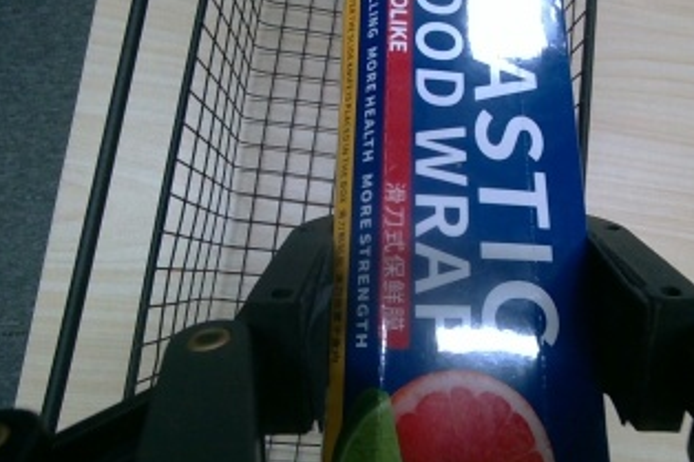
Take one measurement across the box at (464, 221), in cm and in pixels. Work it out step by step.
Real size ≈ 4.7 cm
Edge pixels: (337, 221), (584, 221)
Size in pixels = 584 − 337 = 247 px
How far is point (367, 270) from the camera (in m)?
0.08
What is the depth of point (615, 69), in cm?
27.3
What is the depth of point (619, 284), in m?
0.08
